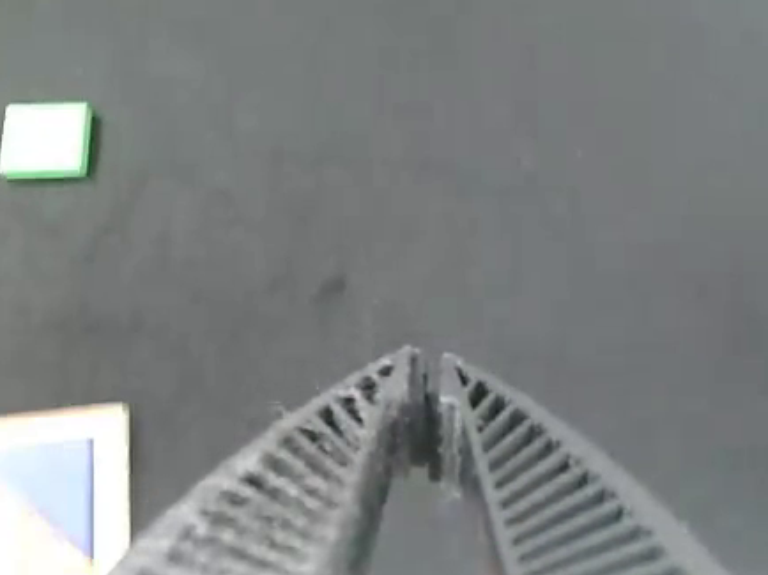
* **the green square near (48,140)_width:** 4.0 cm
